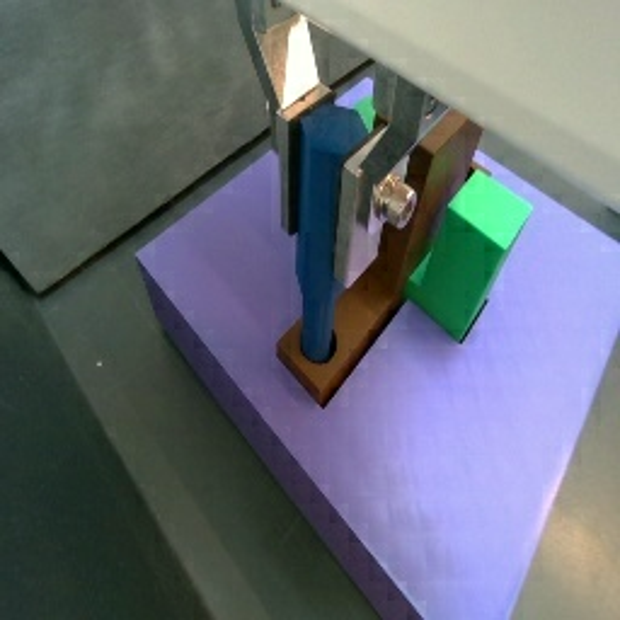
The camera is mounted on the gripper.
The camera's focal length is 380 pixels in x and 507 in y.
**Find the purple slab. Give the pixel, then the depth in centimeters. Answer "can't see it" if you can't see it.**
(219, 342), 20 centimetres

